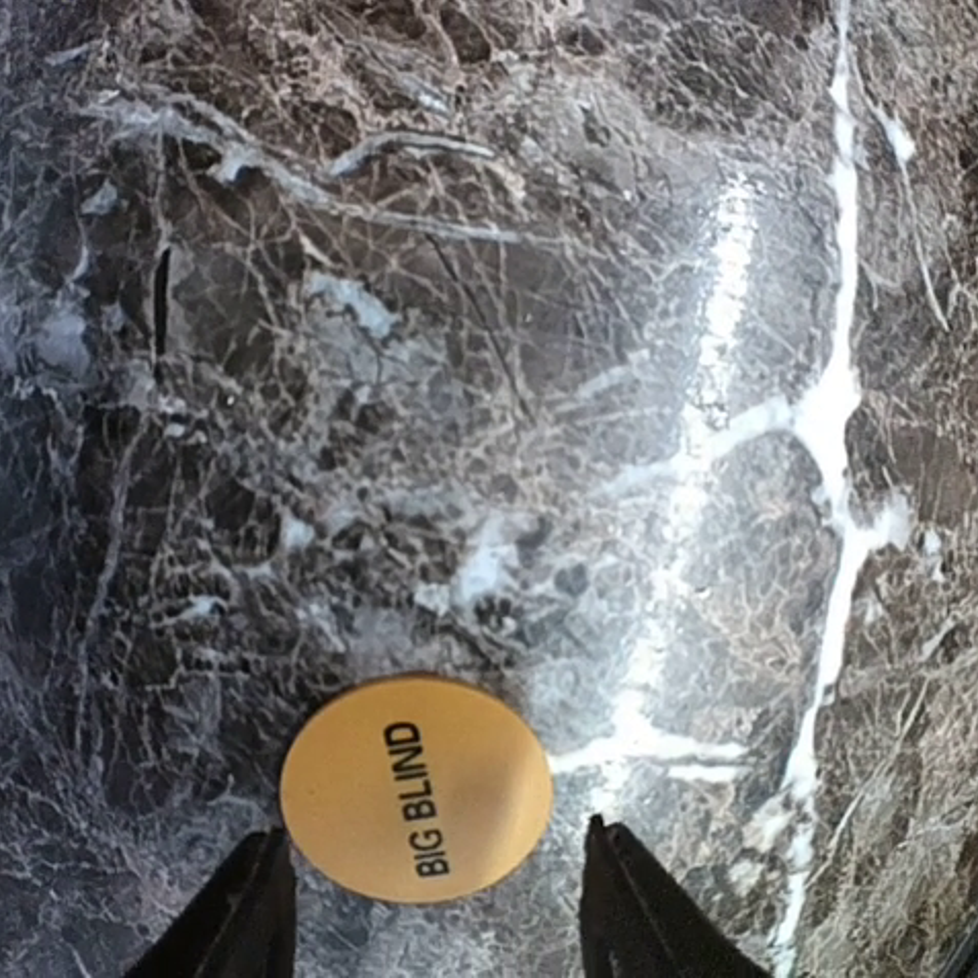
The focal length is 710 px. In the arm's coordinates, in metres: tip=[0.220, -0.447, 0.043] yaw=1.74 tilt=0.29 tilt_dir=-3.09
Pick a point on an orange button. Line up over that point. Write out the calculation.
Orange button: at (419, 782)
Going straight down, the gripper lands at: (432, 779)
Error right in the image ≈ -0.002 m
Error up in the image ≈ -0.001 m
Image right, in the arm's axes = (cos(yaw), sin(yaw)) = (cos(1.74), sin(1.74)) = (-0.168, 0.986)
Image up, in the arm's axes = (-sin(yaw), cos(yaw)) = (-0.986, -0.168)
Move = error right * image right + error up * image up = -0.002 * (-0.168, 0.986) + (-0.001) * (-0.986, -0.168) = (0.001, -0.002) m
Target = tip + move = (0.220, -0.447) + (0.001, -0.002) = (0.221, -0.449) m
Distance to move = sqrt(0.001^2 + (-0.002)^2) = 0.002 m
Lined up before moving (within 0.02 m)? 0.002 < 0.02, so yes
